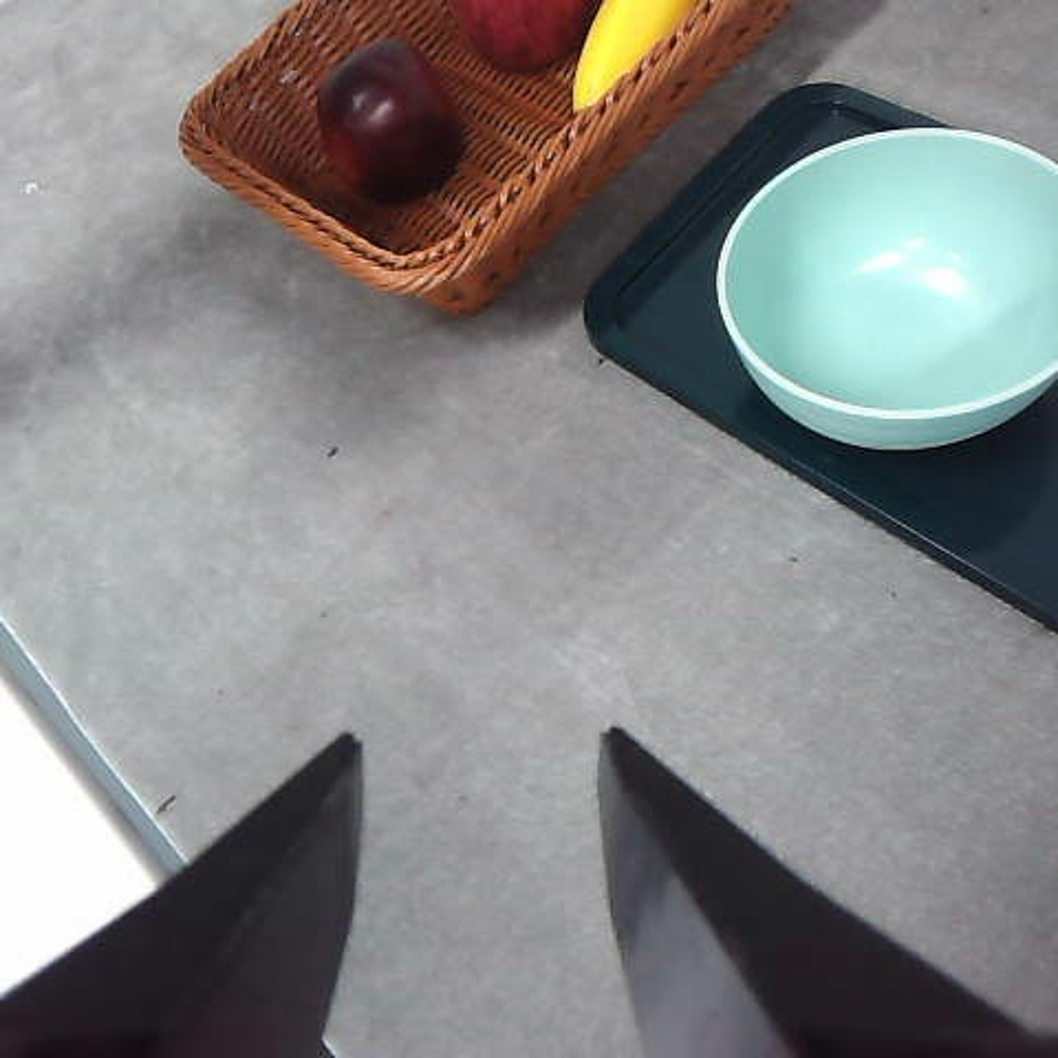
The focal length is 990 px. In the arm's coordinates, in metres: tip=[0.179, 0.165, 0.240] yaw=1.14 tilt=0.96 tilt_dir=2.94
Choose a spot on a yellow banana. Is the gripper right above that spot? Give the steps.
Yellow banana: pixel (607, 49)
Spot straight below the gripper: (697, 990)
Gap right in the image ≈ 0.010 m, after correcting for the viewing angle (in raw pixels, the point is left of the landing spot)
Gap up in the image ≈ 0.358 m
Image right, in the arm's axes = (cos(yaw), sin(yaw)) = (cos(1.14), sin(1.14)) = (0.418, 0.909)
Image up, in the arm's axes = (-sin(yaw), cos(yaw)) = (-0.909, 0.418)
Move = gap right * image right + gap up * image up = 0.010 * (0.418, 0.909) + 0.358 * (-0.909, 0.418) = (-0.321, 0.159) m
Goal = tip + move = (0.179, 0.165) + (-0.321, 0.159) = (-0.142, 0.324) m
Distance to move = sqrt((-0.321)^2 + 0.159^2) = 0.358 m
Lined up (within 0.02 m)? 0.358 >= 0.02, so no
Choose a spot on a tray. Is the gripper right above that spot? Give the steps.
Tray: pixel (1043, 508)
Spot straight below the gripper: (697, 990)
Gap right in the image ≈ 0.131 m
Gap up in the image ≈ 0.142 m
Image right, in the arm's axes = (cos(yaw), sin(yaw)) = (cos(1.14), sin(1.14)) = (0.418, 0.909)
Image up, in the arm's axes = (-sin(yaw), cos(yaw)) = (-0.909, 0.418)
Move = gap right * image right + gap up * image up = 0.131 * (0.418, 0.909) + 0.142 * (-0.909, 0.418) = (-0.074, 0.178) m
Goal = tip + move = (0.179, 0.165) + (-0.074, 0.178) = (0.105, 0.343) m
Distance to move = sqrt((-0.074)^2 + 0.178^2) = 0.193 m
Lined up (within 0.02 m)? 0.193 >= 0.02, so no
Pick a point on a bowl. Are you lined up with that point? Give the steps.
Bowl: pixel (915, 276)
Spot straight below the gripper: (697, 990)
Gap right in the image ≈ 0.111 m
Gap up in the image ≈ 0.242 m
Image right, in the arm's axes = (cos(yaw), sin(yaw)) = (cos(1.14), sin(1.14)) = (0.418, 0.909)
Image up, in the arm's axes = (-sin(yaw), cos(yaw)) = (-0.909, 0.418)
Move = gap right * image right + gap up * image up = 0.111 * (0.418, 0.909) + 0.242 * (-0.909, 0.418) = (-0.174, 0.202) m
Goal = tip + move = (0.179, 0.165) + (-0.174, 0.202) = (0.005, 0.367) m
Distance to move = sqrt((-0.174)^2 + 0.202^2) = 0.267 m
Lined up (within 0.02 m)? 0.267 >= 0.02, so no
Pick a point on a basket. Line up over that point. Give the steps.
Basket: pixel (446, 247)
Spot straight below the gripper: (697, 990)
Gap right in the image ≈ -0.058 m
Gap up in the image ≈ 0.253 m
Image right, in the arm's axes = (cos(yaw), sin(yaw)) = (cos(1.14), sin(1.14)) = (0.418, 0.909)
Image up, in the arm's axes = (-sin(yaw), cos(yaw)) = (-0.909, 0.418)
Move = gap right * image right + gap up * image up = -0.058 * (0.418, 0.909) + 0.253 * (-0.909, 0.418) = (-0.254, 0.053) m
Goal = tip + move = (0.179, 0.165) + (-0.254, 0.053) = (-0.075, 0.218) m
Distance to move = sqrt((-0.254)^2 + 0.053^2) = 0.259 m
Lined up before the move (within 0.02 m)? 0.259 >= 0.02, so no
